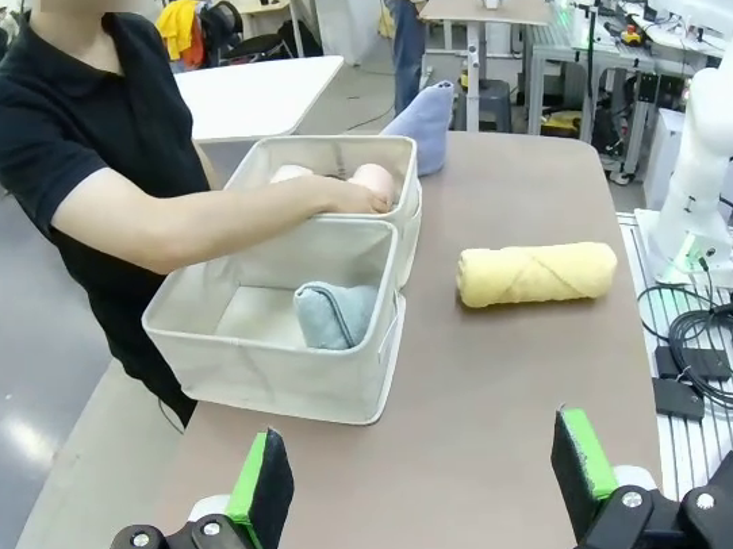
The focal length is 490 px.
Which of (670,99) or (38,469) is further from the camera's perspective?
(670,99)

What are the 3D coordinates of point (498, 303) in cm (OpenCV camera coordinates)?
(18.5, 4.0, 66.7)

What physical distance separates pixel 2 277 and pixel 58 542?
180.0cm

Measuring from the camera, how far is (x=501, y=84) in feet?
8.021

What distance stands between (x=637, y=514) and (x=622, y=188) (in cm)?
267.5

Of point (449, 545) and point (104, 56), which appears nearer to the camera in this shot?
point (449, 545)

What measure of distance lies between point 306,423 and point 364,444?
0.078 meters

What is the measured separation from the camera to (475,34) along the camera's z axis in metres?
1.884

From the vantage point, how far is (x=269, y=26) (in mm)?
3814

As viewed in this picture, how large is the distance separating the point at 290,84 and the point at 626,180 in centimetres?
189.7

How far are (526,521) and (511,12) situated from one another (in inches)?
81.11

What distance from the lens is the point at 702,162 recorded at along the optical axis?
0.744 metres

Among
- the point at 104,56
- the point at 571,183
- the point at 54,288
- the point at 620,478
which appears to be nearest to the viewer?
the point at 620,478

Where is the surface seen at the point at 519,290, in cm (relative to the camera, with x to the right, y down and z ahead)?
(21.0, 2.0, 64.6)

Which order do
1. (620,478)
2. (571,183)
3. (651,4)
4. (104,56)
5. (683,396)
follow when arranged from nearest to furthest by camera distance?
1. (620,478)
2. (104,56)
3. (683,396)
4. (571,183)
5. (651,4)

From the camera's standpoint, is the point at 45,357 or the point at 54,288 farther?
the point at 54,288

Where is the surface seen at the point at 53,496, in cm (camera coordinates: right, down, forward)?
(-113.4, 79.0, 137.8)

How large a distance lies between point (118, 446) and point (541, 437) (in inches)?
60.76

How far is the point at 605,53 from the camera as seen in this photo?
6.257 ft

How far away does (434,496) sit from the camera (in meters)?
0.496

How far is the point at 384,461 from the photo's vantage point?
21.06 inches

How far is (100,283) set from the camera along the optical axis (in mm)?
640

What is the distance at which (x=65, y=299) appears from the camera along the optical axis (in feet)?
6.991
